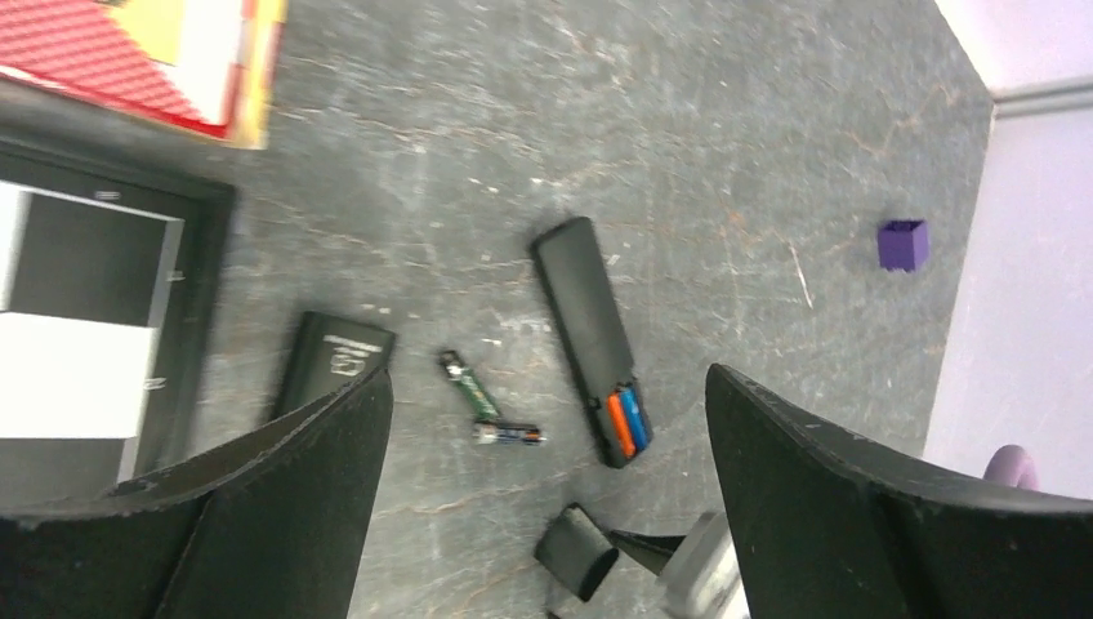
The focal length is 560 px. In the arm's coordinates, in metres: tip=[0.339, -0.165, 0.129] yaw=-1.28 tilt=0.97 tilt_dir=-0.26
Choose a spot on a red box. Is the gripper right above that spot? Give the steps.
Red box: at (130, 58)
Going straight down, the gripper lands at: (395, 336)
Error right in the picture ≈ -0.083 m
Error up in the picture ≈ 0.094 m
Picture right, in the arm's axes = (cos(yaw), sin(yaw)) = (cos(-1.28), sin(-1.28)) = (0.287, -0.958)
Picture up, in the arm's axes = (-sin(yaw), cos(yaw)) = (0.958, 0.287)
Move = error right × picture right + error up × picture up = -0.083 × (0.287, -0.958) + 0.094 × (0.958, 0.287) = (0.066, 0.106) m
Goal = tip + move = (0.339, -0.165) + (0.066, 0.106) = (0.405, -0.059) m
Distance to move = √(0.066² + 0.106²) = 0.125 m
Lined up (within 0.02 m)? 0.125 ≥ 0.02, so no
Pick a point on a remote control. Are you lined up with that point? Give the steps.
Remote control: at (583, 303)
Going straight down, the gripper lands at: (395, 336)
Error right in the picture ≈ 0.103 m
Error up in the picture ≈ 0.008 m
Picture right, in the arm's axes = (cos(yaw), sin(yaw)) = (cos(-1.28), sin(-1.28)) = (0.287, -0.958)
Picture up, in the arm's axes = (-sin(yaw), cos(yaw)) = (0.958, 0.287)
Move = error right × picture right + error up × picture up = 0.103 × (0.287, -0.958) + 0.008 × (0.958, 0.287) = (0.037, -0.096) m
Goal = tip + move = (0.339, -0.165) + (0.037, -0.096) = (0.376, -0.261) m
Distance to move = √(0.037² + (-0.096)²) = 0.103 m
Lined up (within 0.02 m)? 0.103 ≥ 0.02, so no
